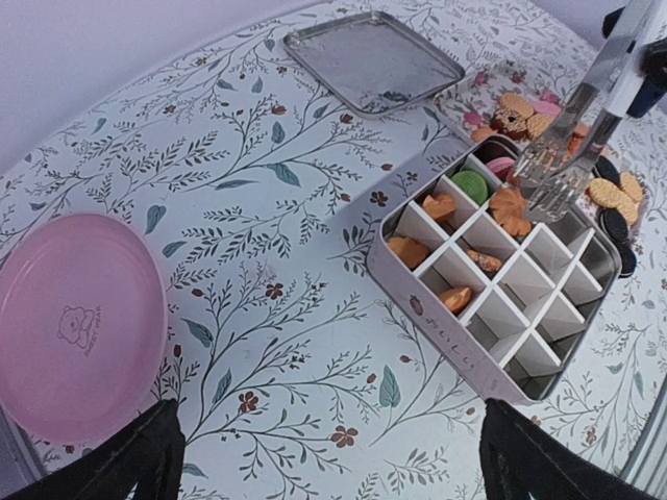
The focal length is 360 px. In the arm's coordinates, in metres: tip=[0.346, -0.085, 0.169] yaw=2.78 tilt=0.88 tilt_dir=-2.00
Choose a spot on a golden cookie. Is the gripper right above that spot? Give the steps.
Golden cookie: pixel (511, 101)
Going straight down, the gripper lands at: (313, 409)
Error right in the image ≈ 0.242 m
Error up in the image ≈ 0.341 m
Image right, in the arm's axes = (cos(yaw), sin(yaw)) = (cos(2.78), sin(2.78)) = (-0.935, 0.354)
Image up, in the arm's axes = (-sin(yaw), cos(yaw)) = (-0.354, -0.935)
Move = error right · image right + error up · image up = 0.242 · (-0.935, 0.354) + 0.341 · (-0.354, -0.935) = (-0.347, -0.233) m
New position = tip + move = (0.346, -0.085) + (-0.347, -0.233) = (-0.001, -0.318) m
Length of the move = √((-0.347)² + (-0.233)²) = 0.418 m
Lined up (within 0.02 m)? 0.418 ≥ 0.02, so no
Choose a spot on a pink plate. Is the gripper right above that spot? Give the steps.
Pink plate: pixel (84, 306)
Going straight down, the gripper lands at: (313, 409)
Error right in the image ≈ -0.201 m
Error up in the image ≈ 0.065 m
Image right, in the arm's axes = (cos(yaw), sin(yaw)) = (cos(2.78), sin(2.78)) = (-0.935, 0.354)
Image up, in the arm's axes = (-sin(yaw), cos(yaw)) = (-0.354, -0.935)
Move = error right · image right + error up · image up = -0.201 · (-0.935, 0.354) + 0.065 · (-0.354, -0.935) = (0.165, -0.132) m
New position = tip + move = (0.346, -0.085) + (0.165, -0.132) = (0.511, -0.217) m
Length of the move = √(0.165² + (-0.132)²) = 0.211 m
Lined up (within 0.02 m)? 0.211 ≥ 0.02, so no
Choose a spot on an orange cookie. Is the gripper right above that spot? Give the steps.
Orange cookie: pixel (602, 192)
Going straight down, the gripper lands at: (313, 409)
Error right in the image ≈ 0.343 m
Error up in the image ≈ 0.211 m
Image right, in the arm's axes = (cos(yaw), sin(yaw)) = (cos(2.78), sin(2.78)) = (-0.935, 0.354)
Image up, in the arm's axes = (-sin(yaw), cos(yaw)) = (-0.354, -0.935)
Move = error right · image right + error up · image up = 0.343 · (-0.935, 0.354) + 0.211 · (-0.354, -0.935) = (-0.395, -0.076) m
New position = tip + move = (0.346, -0.085) + (-0.395, -0.076) = (-0.049, -0.161) m
Length of the move = √((-0.395)² + (-0.076)²) = 0.402 m
Lined up (within 0.02 m)? 0.402 ≥ 0.02, so no
